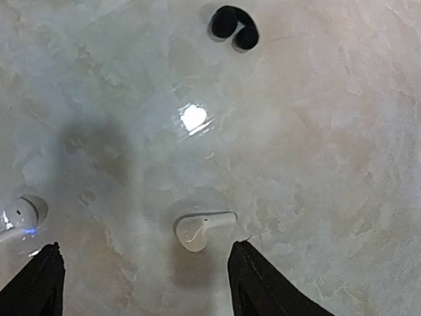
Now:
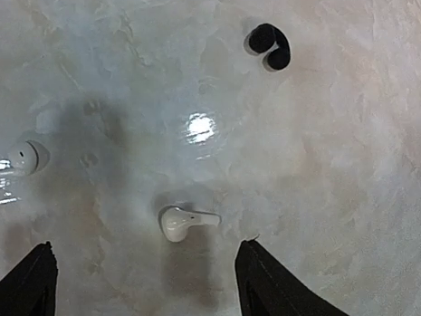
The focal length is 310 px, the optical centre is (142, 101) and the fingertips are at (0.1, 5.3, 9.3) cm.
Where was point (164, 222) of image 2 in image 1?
[181, 236]
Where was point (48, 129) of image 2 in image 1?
[37, 178]
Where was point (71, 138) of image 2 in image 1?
[62, 182]
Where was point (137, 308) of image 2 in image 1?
out of view
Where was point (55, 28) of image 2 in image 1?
[14, 75]
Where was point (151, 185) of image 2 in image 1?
[156, 203]
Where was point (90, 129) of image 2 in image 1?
[79, 167]
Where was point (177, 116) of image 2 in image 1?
[161, 127]
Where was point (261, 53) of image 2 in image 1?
[227, 38]
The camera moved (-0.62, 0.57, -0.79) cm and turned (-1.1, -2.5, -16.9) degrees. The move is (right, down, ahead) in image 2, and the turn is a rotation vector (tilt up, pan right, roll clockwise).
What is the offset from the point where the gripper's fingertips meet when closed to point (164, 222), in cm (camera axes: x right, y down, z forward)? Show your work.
In image 1: (181, 236)
Lens distortion: too large to triangulate
Depth ~ 15.9 cm
Right of the camera ~ 1.2 cm
Down from the camera ~ 6.6 cm
From the fingertips = (right, down, depth) - fingertips = (1.2, 6.6, 15.9) - (0.1, 5.3, 9.3) = (1.1, 1.3, 6.6) cm
Would the fingertips close on that exact spot? no
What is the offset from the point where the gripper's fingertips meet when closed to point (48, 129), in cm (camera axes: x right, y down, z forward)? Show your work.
In image 1: (37, 178)
Lens distortion: too large to triangulate
Depth ~ 16.6 cm
Right of the camera ~ -5.2 cm
Down from the camera ~ 1.5 cm
From the fingertips = (right, down, depth) - fingertips = (-5.2, 1.5, 16.6) - (0.1, 5.3, 9.3) = (-5.3, -3.8, 7.3) cm
Would the fingertips close on that exact spot? no
